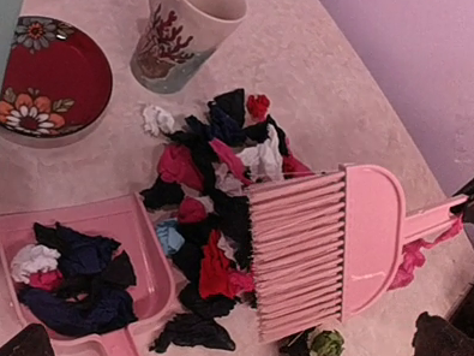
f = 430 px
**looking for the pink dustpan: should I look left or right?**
left

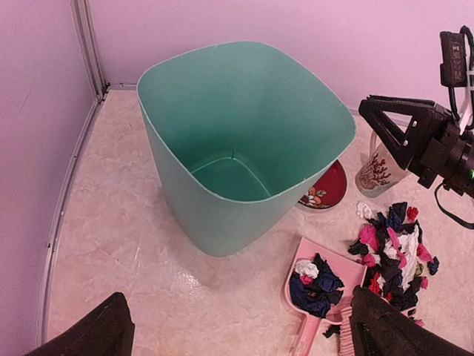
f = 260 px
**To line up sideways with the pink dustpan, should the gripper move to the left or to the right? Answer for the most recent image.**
right

